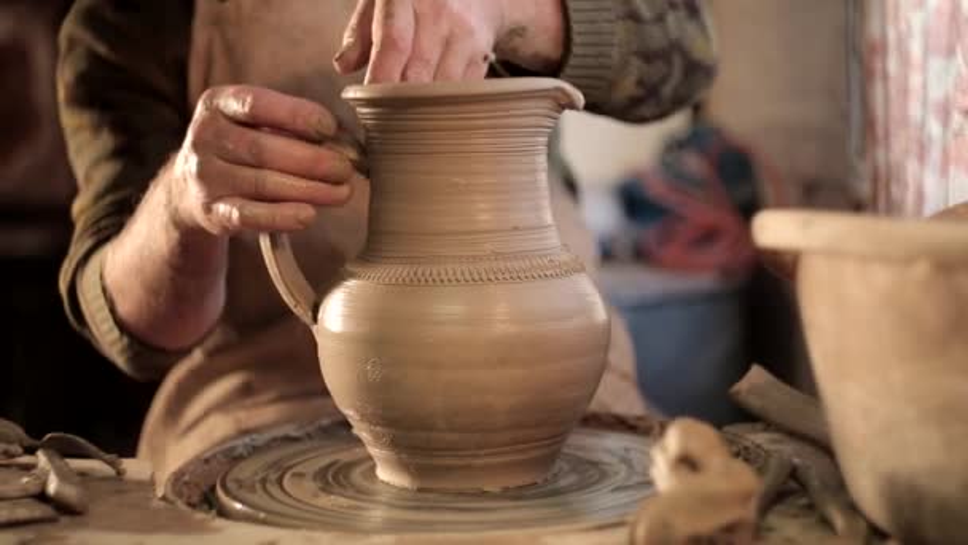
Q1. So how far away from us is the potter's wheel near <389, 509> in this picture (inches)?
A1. approximately 49.0 inches

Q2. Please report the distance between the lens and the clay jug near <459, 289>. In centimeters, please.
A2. approximately 124.1 centimeters

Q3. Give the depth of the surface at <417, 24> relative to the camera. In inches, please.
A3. approximately 52.8 inches

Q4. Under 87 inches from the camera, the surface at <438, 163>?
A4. yes

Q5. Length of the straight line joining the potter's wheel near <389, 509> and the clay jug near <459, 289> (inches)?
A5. approximately 5.6 inches

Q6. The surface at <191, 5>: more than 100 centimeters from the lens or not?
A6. yes

